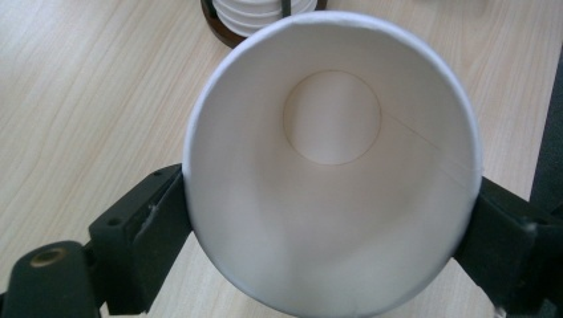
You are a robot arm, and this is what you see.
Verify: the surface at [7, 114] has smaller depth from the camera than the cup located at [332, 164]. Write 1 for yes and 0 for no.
0
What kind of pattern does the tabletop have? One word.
Woodgrain
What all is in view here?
An open white cup between dark gripper fingers, a stack of white items in a dark holder, and a light surface below.
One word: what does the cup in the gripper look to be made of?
Paper
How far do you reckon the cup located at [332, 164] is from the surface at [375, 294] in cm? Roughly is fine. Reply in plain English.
The distance of the cup located at [332, 164] from the surface at [375, 294] is about 7 cm.
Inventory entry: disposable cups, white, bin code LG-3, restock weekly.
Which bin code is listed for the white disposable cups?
Bin code LG-3
